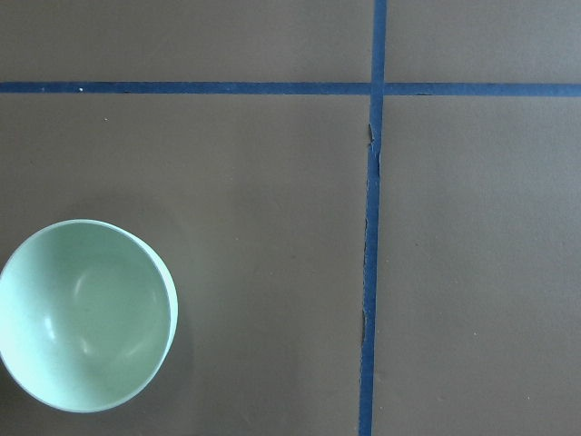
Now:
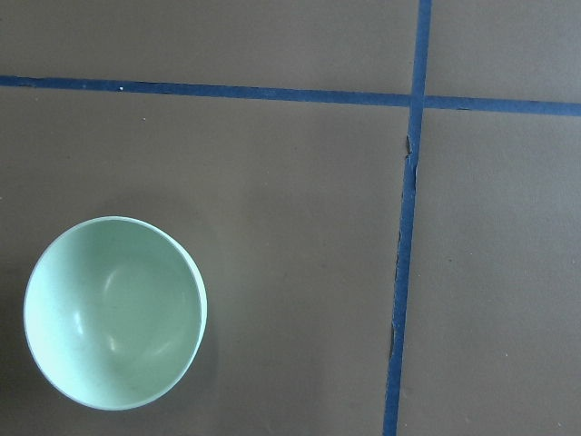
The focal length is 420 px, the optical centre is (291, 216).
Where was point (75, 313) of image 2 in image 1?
[46, 318]
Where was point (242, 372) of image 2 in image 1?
[218, 367]
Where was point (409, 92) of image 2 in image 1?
[369, 80]
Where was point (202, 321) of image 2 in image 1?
[173, 319]
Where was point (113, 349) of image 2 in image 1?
[87, 352]
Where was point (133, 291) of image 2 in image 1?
[105, 292]
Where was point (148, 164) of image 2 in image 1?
[112, 165]
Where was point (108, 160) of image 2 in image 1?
[72, 162]
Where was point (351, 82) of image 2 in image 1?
[311, 72]
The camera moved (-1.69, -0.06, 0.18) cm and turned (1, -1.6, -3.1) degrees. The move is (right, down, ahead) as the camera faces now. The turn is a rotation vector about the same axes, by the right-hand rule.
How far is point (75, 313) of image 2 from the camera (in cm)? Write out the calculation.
In image 1: (46, 318)
Lens distortion: small
Corrected for the turn = (46, 318) rotated by (-1, 1.6, 3.1) degrees = (55, 311)
Disparity in x = 55 - 75 = -20 px
Pixels from centre = 55 - 291 = -236 px
Depth = (focal length * move right - pixels from centre * move ahead) / disparity = (420 * (-1.69) - (-236) * 0.18) / (-20) = (-709.8 - (-42.48)) / (-20) = -667.32 / (-20) = 33.4 cm
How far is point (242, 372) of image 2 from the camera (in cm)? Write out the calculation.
In image 1: (218, 367)
Lens distortion: small
Corrected for the turn = (218, 367) rotated by (-1, 1.6, 3.1) degrees = (221, 371)
Disparity in x = 221 - 242 = -21 px
Pixels from centre = 221 - 291 = -70 px
Depth = (focal length * move right - pixels from centre * move ahead) / disparity = (420 * (-1.69) - (-70) * 0.18) / (-21) = (-709.8 - (-12.6)) / (-21) = -697.2 / (-21) = 33.2 cm
